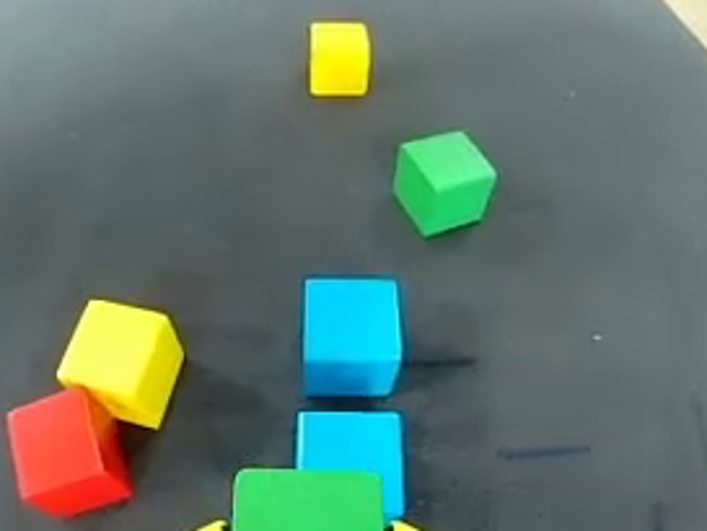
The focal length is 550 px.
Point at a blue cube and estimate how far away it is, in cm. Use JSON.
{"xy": [353, 322], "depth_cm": 17.4}
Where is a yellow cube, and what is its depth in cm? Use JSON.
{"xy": [123, 356], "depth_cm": 16.5}
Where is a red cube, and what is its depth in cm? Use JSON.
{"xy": [66, 446], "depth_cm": 15.0}
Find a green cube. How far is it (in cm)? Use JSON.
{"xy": [306, 529], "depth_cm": 10.3}
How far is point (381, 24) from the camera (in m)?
0.321
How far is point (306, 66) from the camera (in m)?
0.293
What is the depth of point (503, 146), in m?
0.262
